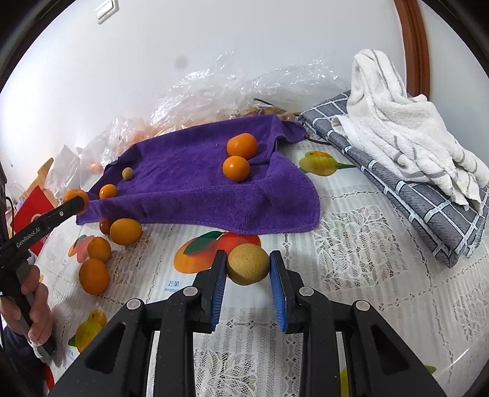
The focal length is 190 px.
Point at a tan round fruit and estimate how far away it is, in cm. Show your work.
Location: (248, 264)
Edge pixels: (245, 243), (250, 284)
Span in pixels = √((250 - 245)² + (284 - 243)²) = 41 px
True span ≈ 2.4 cm
Depth = focal length × true span / span in pixels = 190 × 2.4 / 41 = 11.1 cm
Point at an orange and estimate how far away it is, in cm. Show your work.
Location: (243, 145)
Edge pixels: (227, 142), (257, 148)
Span in pixels = √((257 - 227)² + (148 - 142)²) = 31 px
True span ≈ 4.1 cm
Depth = focal length × true span / span in pixels = 190 × 4.1 / 31 = 25.1 cm
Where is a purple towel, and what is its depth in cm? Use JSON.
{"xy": [179, 183], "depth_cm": 25.3}
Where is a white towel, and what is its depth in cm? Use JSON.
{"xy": [401, 131], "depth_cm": 14.3}
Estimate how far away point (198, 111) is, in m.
0.350
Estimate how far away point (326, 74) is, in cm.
25.1
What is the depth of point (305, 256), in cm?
14.3
